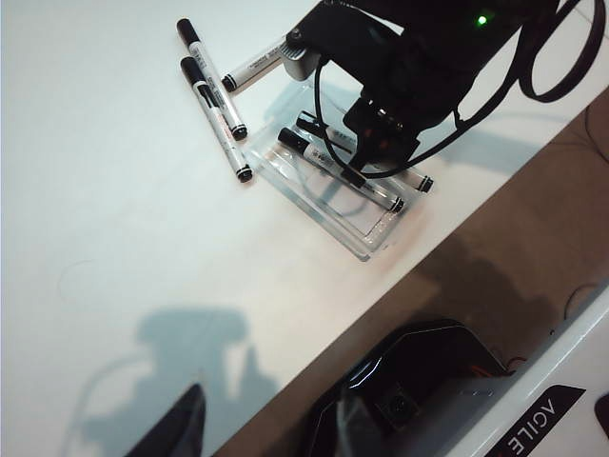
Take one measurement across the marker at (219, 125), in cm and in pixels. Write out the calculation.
True size ≈ 14.5 cm
Edge pixels: (185, 58), (247, 180)
Size in the image = √((247 - 185)² + (180 - 58)²) = 137 px
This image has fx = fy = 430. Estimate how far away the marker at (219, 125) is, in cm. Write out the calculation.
Depth = focal length · true size / size in the image = 430 · 14.5 / 137 = 45.5 cm
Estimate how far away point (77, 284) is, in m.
0.40
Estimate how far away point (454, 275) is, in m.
1.20
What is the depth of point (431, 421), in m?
0.87
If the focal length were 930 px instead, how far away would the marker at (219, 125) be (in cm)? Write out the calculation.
Depth = focal length · true size / size in the image = 930 · 14.5 / 137 = 98.4 cm
